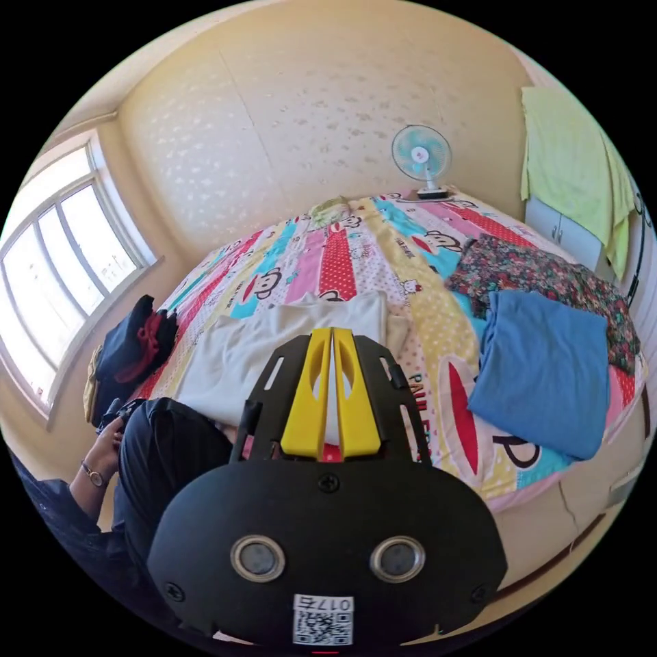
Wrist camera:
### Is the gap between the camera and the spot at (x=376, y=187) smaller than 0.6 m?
no

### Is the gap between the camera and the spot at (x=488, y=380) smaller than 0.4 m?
yes

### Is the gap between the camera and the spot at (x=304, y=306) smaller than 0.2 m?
no

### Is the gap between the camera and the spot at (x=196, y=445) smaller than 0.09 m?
no

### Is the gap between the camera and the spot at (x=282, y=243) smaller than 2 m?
yes

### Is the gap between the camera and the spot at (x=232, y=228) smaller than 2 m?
yes

